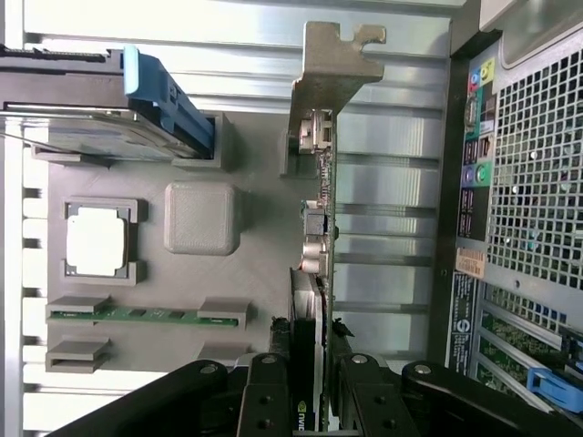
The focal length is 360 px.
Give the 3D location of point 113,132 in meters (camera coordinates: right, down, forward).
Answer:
(-0.079, -0.040, 0.159)

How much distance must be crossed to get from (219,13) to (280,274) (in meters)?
0.209

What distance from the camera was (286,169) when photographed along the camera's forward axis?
239mm

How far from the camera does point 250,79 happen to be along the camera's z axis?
28.0 cm

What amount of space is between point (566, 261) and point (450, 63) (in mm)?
168

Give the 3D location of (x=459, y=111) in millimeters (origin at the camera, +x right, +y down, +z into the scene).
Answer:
(125, -83, 264)

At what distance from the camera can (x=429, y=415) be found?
0.095 meters

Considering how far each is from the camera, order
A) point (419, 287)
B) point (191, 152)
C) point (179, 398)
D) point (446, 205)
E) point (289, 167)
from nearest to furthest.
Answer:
point (179, 398) < point (191, 152) < point (289, 167) < point (446, 205) < point (419, 287)

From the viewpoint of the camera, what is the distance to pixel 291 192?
0.279m

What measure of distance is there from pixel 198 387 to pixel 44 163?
26.9 centimetres

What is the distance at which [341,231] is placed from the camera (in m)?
0.287

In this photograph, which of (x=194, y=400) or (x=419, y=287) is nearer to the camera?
(x=194, y=400)

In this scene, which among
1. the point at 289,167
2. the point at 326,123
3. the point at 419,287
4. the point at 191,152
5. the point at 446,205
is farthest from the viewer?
the point at 419,287

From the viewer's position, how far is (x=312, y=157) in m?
0.270

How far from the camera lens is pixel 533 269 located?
0.188m

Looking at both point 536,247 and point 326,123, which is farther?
point 536,247

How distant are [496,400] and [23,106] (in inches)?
6.85

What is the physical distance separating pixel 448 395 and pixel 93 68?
15.2cm

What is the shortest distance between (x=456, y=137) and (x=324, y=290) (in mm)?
191

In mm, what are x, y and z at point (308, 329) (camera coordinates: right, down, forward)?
(6, 39, 131)

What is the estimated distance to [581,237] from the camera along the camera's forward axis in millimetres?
159

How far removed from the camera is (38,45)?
0.277 metres

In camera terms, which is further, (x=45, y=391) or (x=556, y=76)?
(x=45, y=391)
